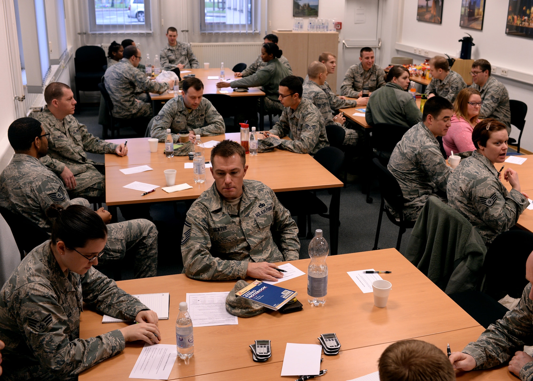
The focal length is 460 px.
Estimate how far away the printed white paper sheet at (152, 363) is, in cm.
180.4
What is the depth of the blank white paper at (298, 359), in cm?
180.8
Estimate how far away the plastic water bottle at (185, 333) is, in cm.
180.2
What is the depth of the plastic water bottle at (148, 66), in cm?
796.5
